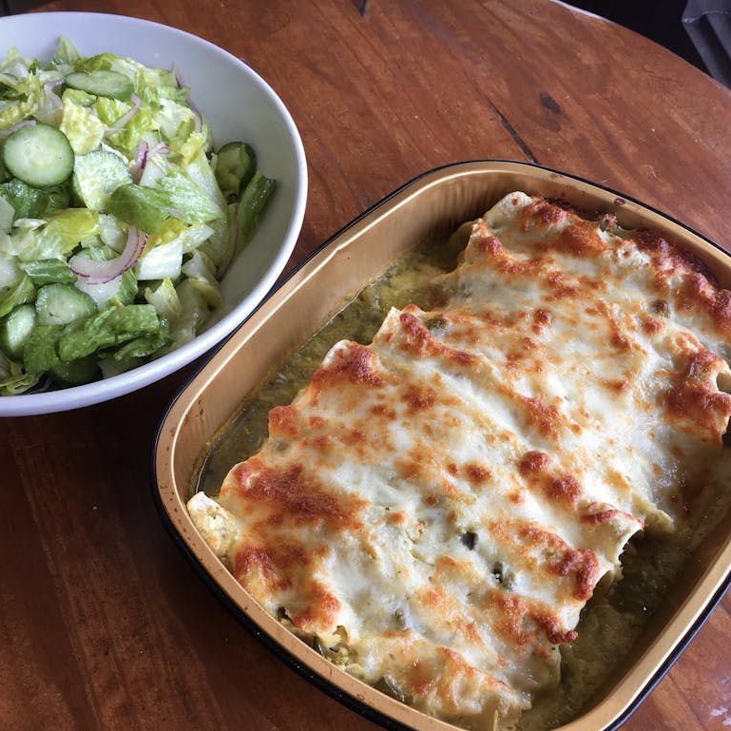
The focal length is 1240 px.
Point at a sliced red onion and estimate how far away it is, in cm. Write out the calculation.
Position in the image: (110, 265)
Edges: (76, 275), (149, 237)
Span in the image = sqrt((149 - 76)^2 + (275 - 237)^2) = 82 px
Actual span: about 4.5 cm
Distance = focal length * actual span / span in the image = 1240 * 4.5 / 82 = 68.0 cm
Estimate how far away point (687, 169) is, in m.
0.83
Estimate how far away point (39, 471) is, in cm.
68.6
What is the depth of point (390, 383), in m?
0.65
